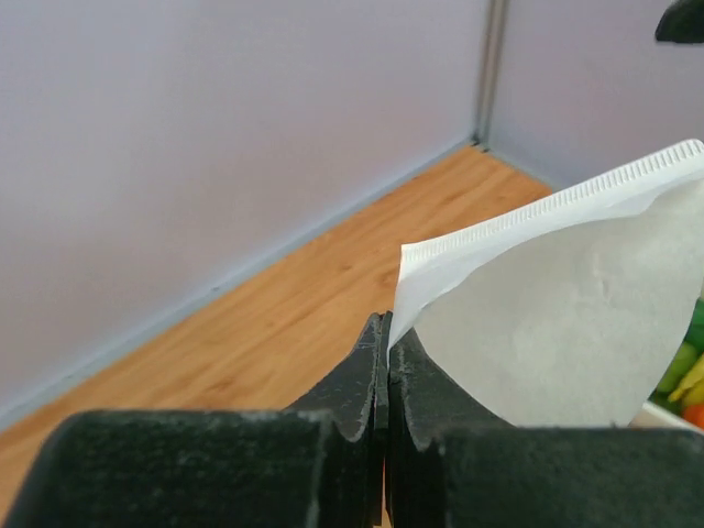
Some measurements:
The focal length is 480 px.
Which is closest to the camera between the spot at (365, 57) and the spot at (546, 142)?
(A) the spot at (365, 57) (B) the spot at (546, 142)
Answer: A
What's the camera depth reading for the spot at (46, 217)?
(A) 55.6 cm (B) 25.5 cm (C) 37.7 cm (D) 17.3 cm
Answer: A
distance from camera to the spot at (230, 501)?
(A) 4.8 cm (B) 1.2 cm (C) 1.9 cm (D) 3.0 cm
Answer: D
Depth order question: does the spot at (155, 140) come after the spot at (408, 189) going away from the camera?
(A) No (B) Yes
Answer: A
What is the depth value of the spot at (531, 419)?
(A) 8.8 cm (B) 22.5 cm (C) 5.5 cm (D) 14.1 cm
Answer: D
